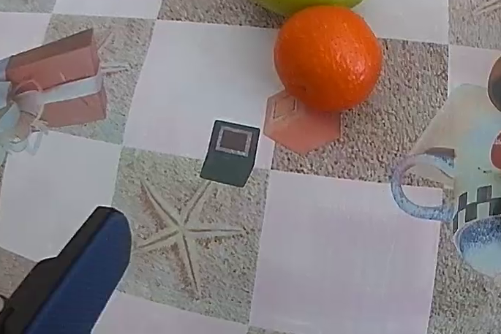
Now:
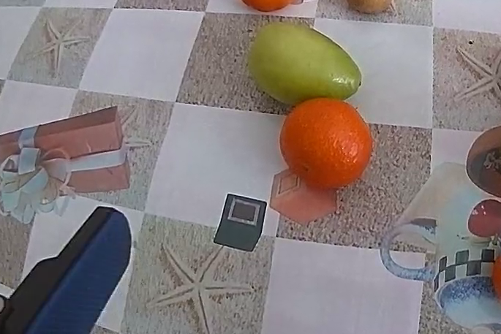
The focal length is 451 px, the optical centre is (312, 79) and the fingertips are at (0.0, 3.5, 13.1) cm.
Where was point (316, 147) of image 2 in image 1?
[316, 61]
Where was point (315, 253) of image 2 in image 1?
[316, 187]
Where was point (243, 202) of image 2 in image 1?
[232, 130]
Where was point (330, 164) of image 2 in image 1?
[332, 82]
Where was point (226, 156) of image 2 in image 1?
[213, 78]
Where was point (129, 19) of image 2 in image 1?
out of view
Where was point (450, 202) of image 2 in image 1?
[469, 130]
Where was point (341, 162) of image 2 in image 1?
[345, 79]
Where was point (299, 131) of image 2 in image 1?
[296, 43]
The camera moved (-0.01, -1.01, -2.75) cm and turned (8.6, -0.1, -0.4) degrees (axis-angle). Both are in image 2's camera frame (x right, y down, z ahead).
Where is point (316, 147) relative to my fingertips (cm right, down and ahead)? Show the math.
Same point in image 1: (316, 61)
Lens distortion: small
Without the rotation = (316, 61) rotated by (-8.6, 0.1, 0.4) degrees = (317, 129)
Parallax in y = 129 − 147 = -18 px
Pixels from centre = 129 − 79 = 50 px
Depth = (focal length × move down − pixels from centre × move ahead) ÷ parallax = (451 × (-1.01) − 50 × (-2.75)) ÷ (-18) = (-455.51 − (-137.5)) ÷ (-18) = -318.01 ÷ (-18) = 17.7 cm
Right of the camera = (x − centre x) × depth ÷ focal length = (316 − 312) × 17.7 ÷ 451 = 0.2 cm
Down from the camera = (y − centre y) × depth ÷ focal length = (147 − 79) × 17.7 ÷ 451 = 2.7 cm
From the fingertips = (right, down, depth) − fingertips = (0.2, 2.7, 17.7) − (0.0, 3.5, 13.1) = (0.2, -0.8, 4.6) cm
Between the fingers? no
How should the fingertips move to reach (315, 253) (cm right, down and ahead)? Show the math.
Same point in image 1: (316, 187)
Lens distortion: too large to triangulate
Depth ≈ 18.6 cm
Right of the camera ≈ 0.1 cm
Down from the camera ≈ 7.6 cm
From the fingertips = (right, down, depth) − fingertips = (0.1, 7.6, 18.6) − (0.0, 3.5, 13.1) = (0.1, 4.1, 5.5) cm
Between the fingers? no
